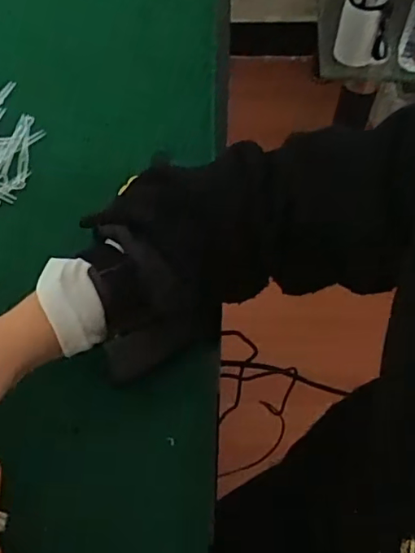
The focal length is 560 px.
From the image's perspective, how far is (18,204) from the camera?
0.50 m

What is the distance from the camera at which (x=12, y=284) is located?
1.492 ft

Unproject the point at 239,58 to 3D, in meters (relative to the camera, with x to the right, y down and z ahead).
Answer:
(0.093, -0.632, 1.631)

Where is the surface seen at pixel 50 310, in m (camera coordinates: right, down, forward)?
(-0.103, 0.022, 0.364)

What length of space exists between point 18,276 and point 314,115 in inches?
54.86

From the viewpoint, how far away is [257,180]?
0.45 metres

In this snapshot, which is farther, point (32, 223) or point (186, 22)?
point (186, 22)

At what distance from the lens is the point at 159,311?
382mm

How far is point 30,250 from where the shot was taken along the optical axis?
472 mm

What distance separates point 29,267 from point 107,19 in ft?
1.39

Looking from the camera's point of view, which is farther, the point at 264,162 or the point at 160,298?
the point at 264,162

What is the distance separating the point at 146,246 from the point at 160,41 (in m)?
0.49

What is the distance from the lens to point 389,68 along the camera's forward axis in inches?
41.34

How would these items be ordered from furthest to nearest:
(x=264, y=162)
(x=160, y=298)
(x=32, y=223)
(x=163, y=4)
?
(x=163, y=4) > (x=32, y=223) > (x=264, y=162) > (x=160, y=298)

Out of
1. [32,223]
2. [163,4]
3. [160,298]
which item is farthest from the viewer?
[163,4]

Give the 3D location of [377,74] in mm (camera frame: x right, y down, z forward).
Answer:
(318, -380, 1065)

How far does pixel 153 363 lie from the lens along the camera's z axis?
383mm

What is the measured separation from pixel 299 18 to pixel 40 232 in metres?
1.39

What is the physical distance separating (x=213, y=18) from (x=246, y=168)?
1.259 feet

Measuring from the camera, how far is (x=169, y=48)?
784 mm

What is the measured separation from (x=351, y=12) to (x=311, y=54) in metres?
0.78

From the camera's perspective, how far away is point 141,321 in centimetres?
37.9

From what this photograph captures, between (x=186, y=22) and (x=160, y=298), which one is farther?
(x=186, y=22)
